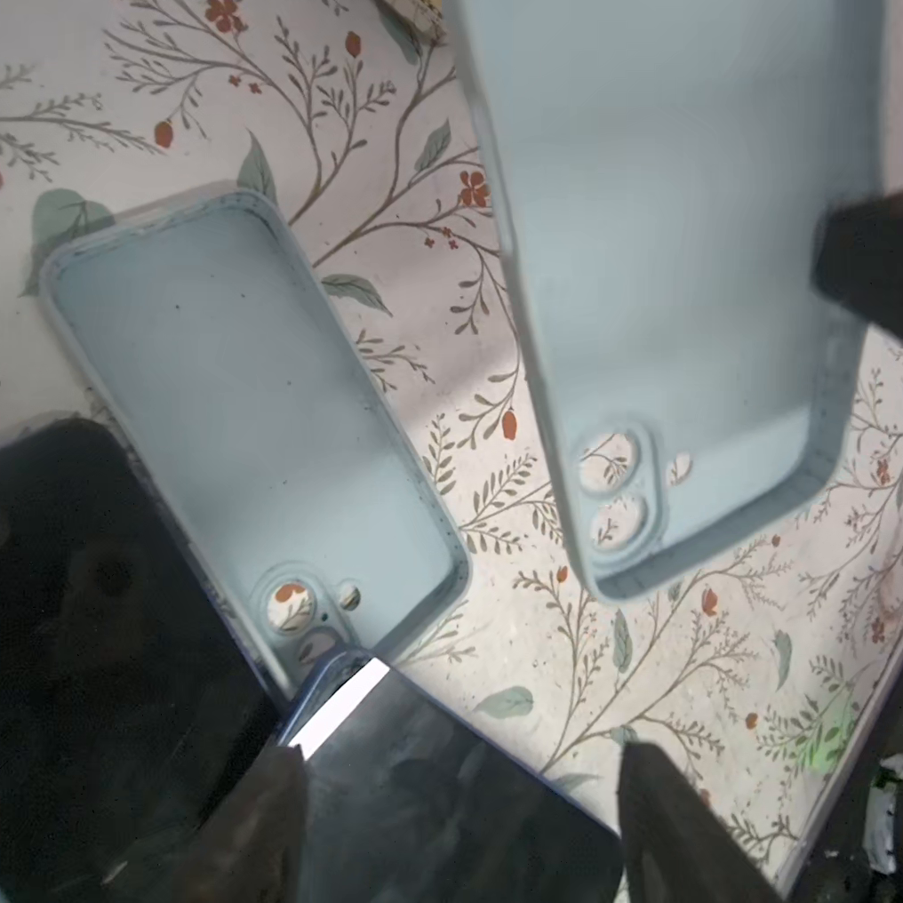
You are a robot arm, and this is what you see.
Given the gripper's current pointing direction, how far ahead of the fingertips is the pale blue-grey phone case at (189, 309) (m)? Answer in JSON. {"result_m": 0.117}
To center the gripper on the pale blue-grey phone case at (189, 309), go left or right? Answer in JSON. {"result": "left"}
